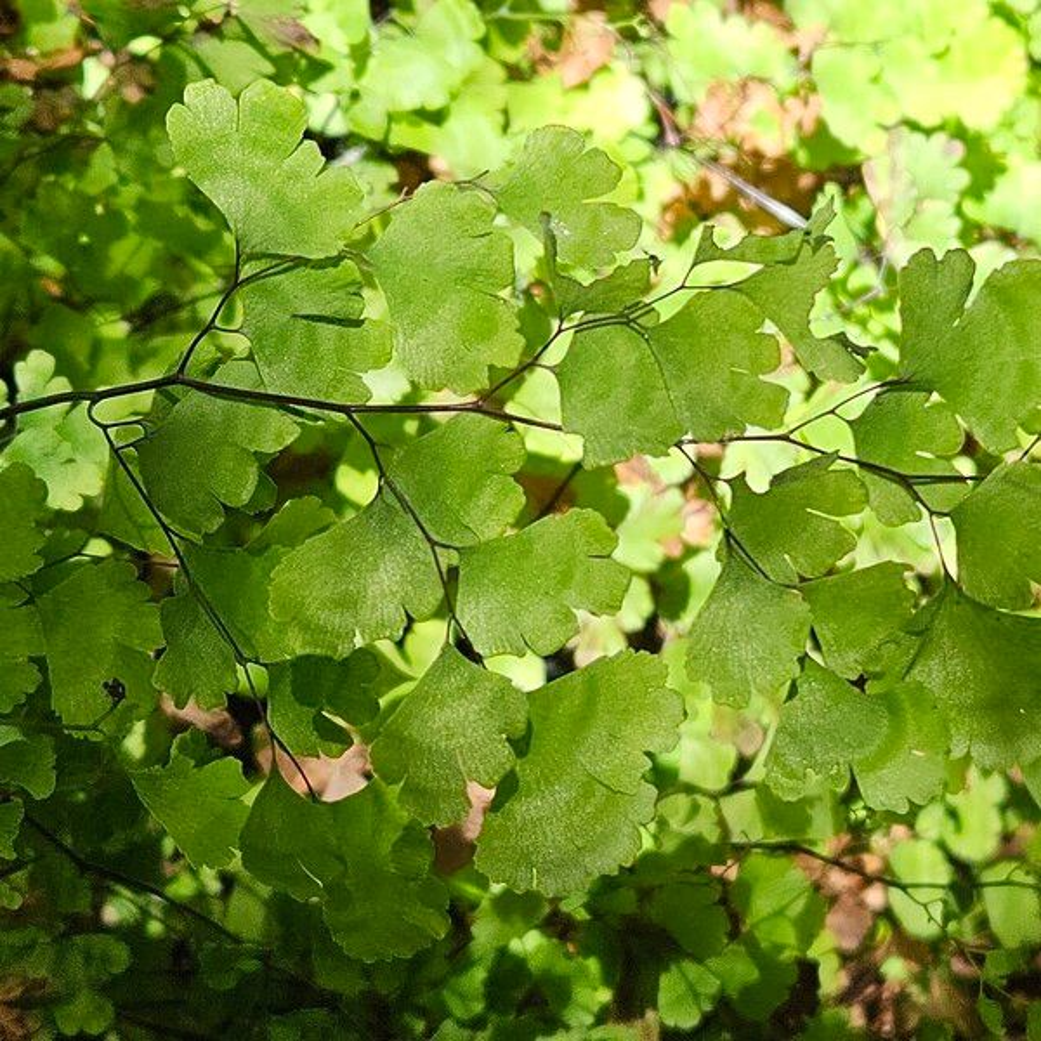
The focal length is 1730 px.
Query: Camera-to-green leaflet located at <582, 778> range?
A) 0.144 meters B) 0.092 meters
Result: A)
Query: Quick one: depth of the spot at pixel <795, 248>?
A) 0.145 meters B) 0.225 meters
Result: A)
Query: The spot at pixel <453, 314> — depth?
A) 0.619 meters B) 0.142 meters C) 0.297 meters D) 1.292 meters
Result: B)
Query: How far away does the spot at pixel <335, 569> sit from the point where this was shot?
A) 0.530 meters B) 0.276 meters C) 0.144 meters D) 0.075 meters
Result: C)
